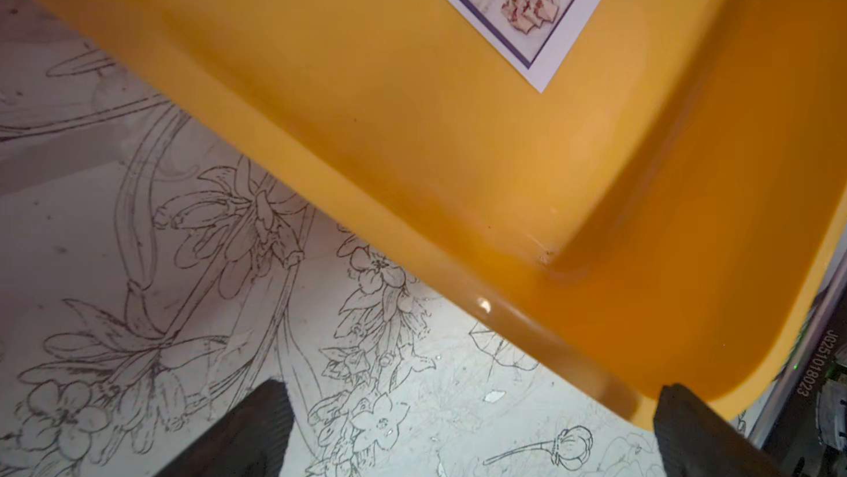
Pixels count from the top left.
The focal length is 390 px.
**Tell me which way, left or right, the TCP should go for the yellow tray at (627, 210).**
right

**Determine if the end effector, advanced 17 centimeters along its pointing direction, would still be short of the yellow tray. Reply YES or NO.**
NO

